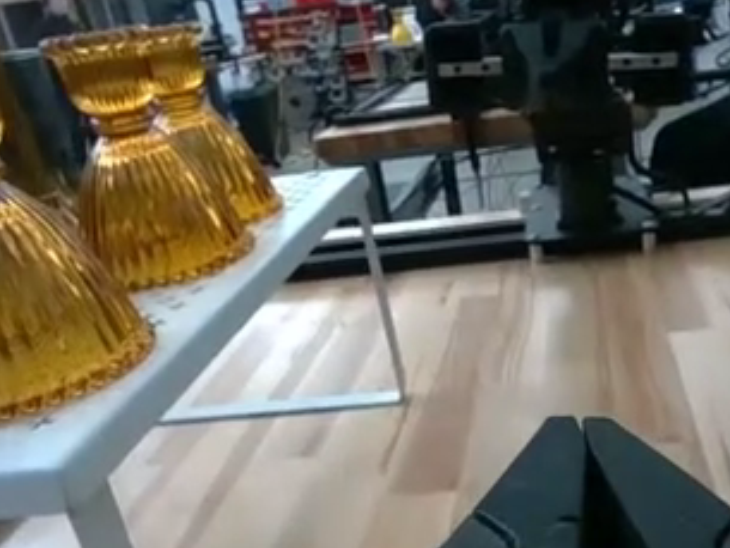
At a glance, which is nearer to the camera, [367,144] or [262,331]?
[262,331]

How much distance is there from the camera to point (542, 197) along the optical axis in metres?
0.821

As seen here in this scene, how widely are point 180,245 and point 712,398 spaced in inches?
12.48

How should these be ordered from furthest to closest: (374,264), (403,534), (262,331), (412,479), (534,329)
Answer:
(262,331) → (534,329) → (374,264) → (412,479) → (403,534)

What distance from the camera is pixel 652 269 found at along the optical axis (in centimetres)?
66.2

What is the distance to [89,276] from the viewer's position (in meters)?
0.245

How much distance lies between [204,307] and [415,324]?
38.7cm

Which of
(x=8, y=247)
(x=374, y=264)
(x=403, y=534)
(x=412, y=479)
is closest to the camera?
(x=8, y=247)

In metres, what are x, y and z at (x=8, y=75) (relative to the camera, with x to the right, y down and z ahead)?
(-0.174, -0.098, 0.434)

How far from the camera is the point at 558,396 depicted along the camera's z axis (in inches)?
19.13

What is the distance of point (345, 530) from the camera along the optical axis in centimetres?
40.1

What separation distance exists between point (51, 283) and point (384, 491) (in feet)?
0.800

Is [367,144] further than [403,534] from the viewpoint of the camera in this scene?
Yes

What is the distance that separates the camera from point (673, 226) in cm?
71.5

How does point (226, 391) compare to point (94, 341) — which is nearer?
point (94, 341)

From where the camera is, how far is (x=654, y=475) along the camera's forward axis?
7.9cm

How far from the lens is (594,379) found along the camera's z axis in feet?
1.629

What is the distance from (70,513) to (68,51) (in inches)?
7.41

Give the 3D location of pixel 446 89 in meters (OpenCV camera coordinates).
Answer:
(0.062, -0.135, 0.581)

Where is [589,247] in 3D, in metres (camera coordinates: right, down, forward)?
(0.218, -0.026, 0.733)

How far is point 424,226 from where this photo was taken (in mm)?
869

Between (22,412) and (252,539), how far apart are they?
22.0cm

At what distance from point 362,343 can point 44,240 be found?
0.411 meters
